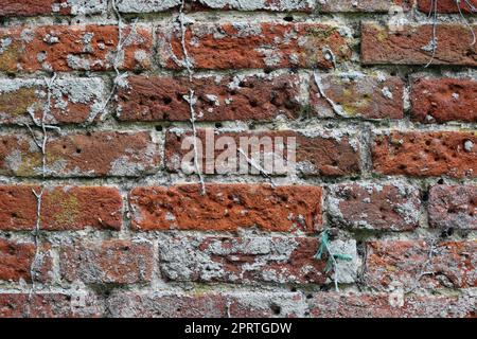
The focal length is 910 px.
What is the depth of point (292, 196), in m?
1.035
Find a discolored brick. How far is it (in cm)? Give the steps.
Position in the image: (250, 260)
Edges: (159, 257), (356, 264)
Apparent span = √((356 − 159)² + (264 − 257)²) = 197 px
Actual span ≈ 22.5 cm
Depth = focal length × actual span ÷ apparent span = 910 × 22.5 ÷ 197 = 103.9 cm
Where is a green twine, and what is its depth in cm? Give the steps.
Position in the image: (331, 256)
Edges: (322, 232), (338, 290)
Apparent span = √((338 − 322)² + (290 − 232)²) = 60 px
Actual span ≈ 6.9 cm
Depth = focal length × actual span ÷ apparent span = 910 × 6.9 ÷ 60 = 104.7 cm
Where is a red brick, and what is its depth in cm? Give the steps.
Position in the image: (207, 305)
Edges: (107, 303), (304, 305)
Apparent span = √((304 − 107)² + (305 − 303)²) = 197 px
Actual span ≈ 22.6 cm
Depth = focal length × actual span ÷ apparent span = 910 × 22.6 ÷ 197 = 104.4 cm
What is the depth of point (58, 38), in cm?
104.6
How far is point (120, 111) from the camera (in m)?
1.044
